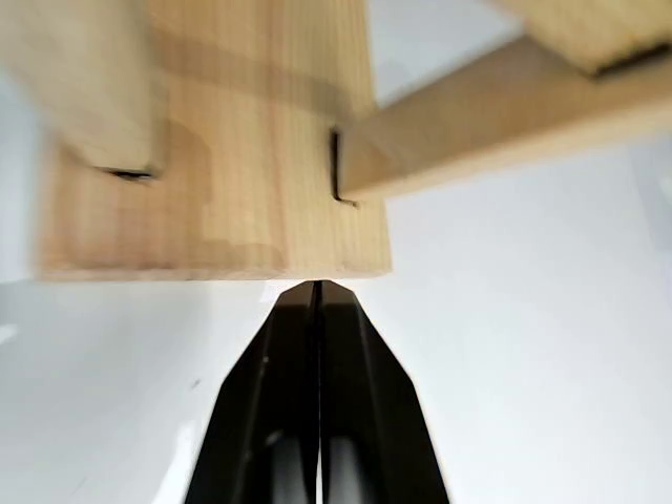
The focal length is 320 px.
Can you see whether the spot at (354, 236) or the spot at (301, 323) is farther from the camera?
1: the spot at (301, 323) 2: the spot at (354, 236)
2
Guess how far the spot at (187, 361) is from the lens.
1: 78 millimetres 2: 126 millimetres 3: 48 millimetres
2
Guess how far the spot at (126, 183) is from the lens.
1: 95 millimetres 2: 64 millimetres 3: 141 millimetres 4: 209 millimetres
1
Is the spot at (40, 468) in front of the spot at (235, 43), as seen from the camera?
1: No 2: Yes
2
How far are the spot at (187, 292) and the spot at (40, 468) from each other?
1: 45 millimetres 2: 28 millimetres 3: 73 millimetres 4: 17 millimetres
3
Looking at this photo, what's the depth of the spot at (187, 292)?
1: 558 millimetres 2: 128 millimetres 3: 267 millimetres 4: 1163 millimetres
2
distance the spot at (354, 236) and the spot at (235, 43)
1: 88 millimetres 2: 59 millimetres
1
